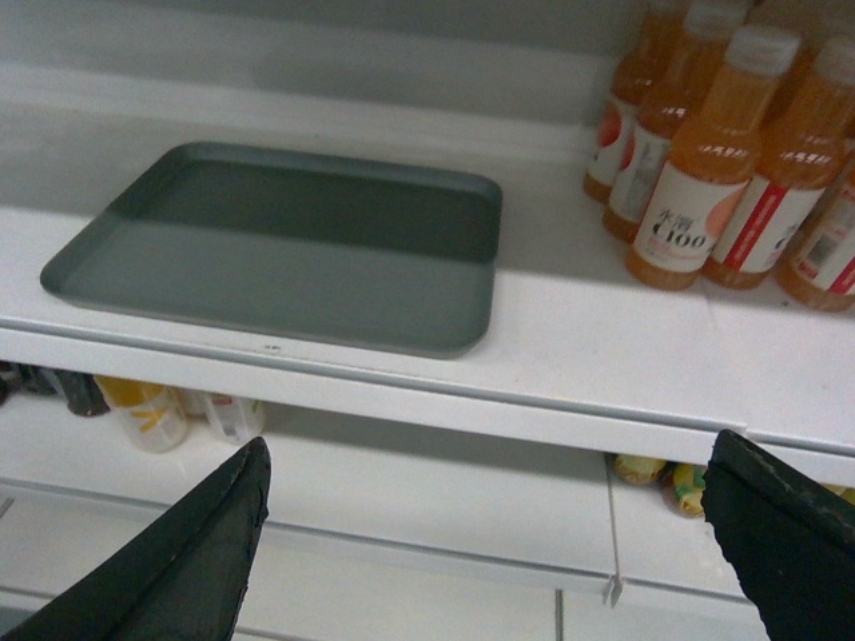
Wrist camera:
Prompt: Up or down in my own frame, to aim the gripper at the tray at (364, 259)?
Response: down

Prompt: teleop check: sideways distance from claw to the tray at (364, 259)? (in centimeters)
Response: left by 7.6 centimeters

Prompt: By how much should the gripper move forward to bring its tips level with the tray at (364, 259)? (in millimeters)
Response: 350 millimeters

